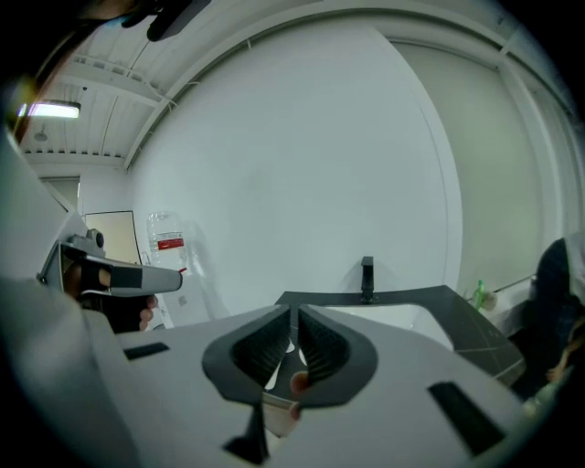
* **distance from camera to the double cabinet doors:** not in the image
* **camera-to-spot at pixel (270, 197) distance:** 64.7 cm
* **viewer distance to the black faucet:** 47.8 cm
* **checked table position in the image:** can't see any checked table
